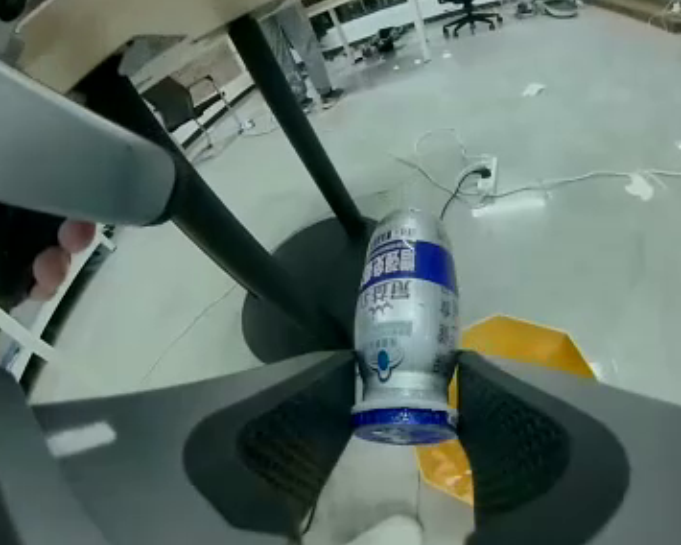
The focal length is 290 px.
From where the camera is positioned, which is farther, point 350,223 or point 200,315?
point 200,315

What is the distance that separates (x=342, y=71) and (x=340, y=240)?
2.650m

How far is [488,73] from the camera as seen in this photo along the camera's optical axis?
4.440 feet

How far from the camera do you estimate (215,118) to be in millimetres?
3863

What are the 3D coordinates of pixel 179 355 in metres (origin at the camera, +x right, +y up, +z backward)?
(-0.586, -0.311, -1.049)

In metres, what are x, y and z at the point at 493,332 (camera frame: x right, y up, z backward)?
(0.200, -0.088, -0.357)

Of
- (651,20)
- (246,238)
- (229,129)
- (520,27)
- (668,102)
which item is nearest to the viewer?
(246,238)

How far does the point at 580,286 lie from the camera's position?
1.746ft

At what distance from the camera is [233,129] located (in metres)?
2.921

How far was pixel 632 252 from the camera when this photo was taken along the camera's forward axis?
1.606 ft

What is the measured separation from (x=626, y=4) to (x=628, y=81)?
1.850 m

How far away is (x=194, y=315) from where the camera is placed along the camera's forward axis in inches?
45.14

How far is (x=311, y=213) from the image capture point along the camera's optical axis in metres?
1.188

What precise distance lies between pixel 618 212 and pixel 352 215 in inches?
31.89

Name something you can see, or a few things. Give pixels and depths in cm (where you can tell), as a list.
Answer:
- bottle (405, 309)
- bin (534, 348): 33.7 cm

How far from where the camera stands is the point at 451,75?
1524 mm

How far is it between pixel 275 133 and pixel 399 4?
3.131 m
